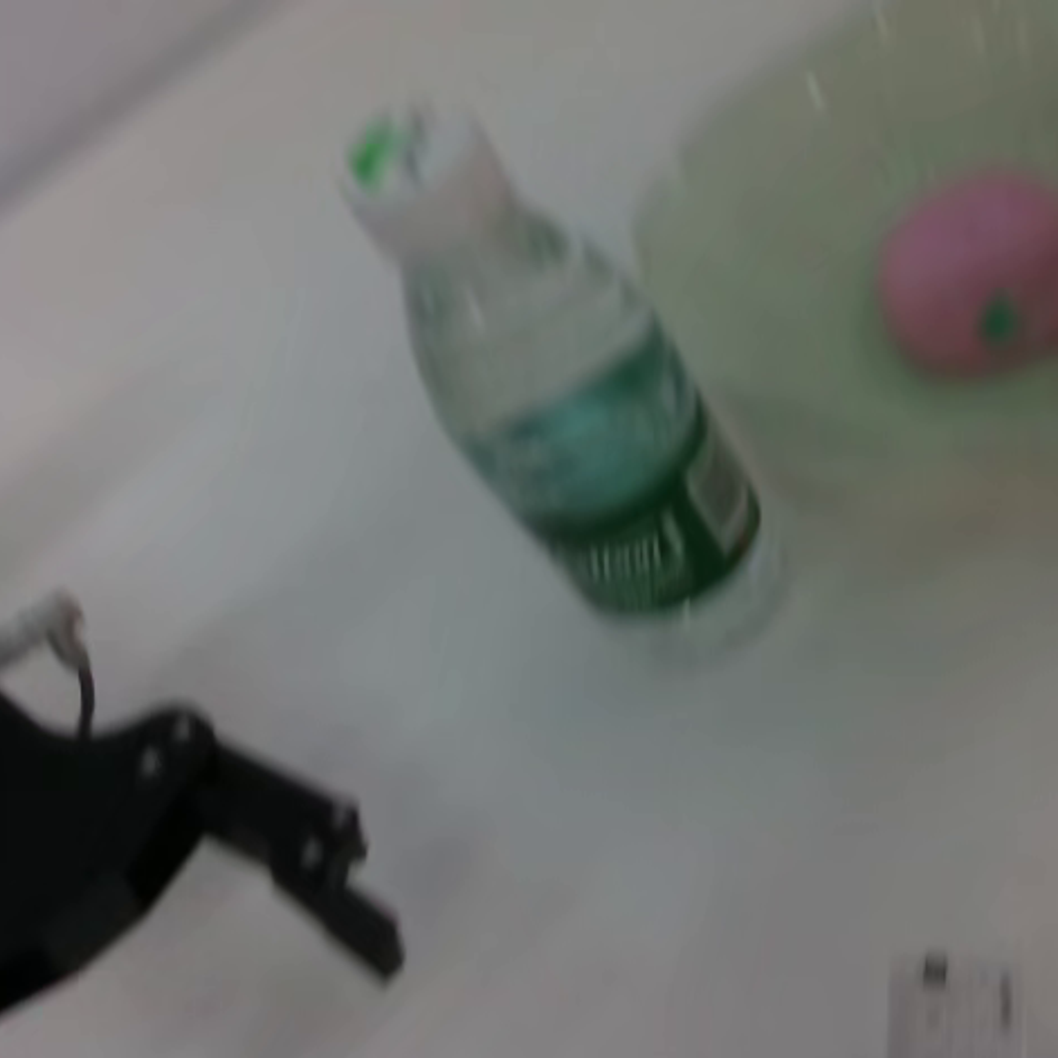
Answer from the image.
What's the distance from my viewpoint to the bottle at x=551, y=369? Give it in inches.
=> 11.5 in
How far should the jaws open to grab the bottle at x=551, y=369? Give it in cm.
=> 5.3 cm
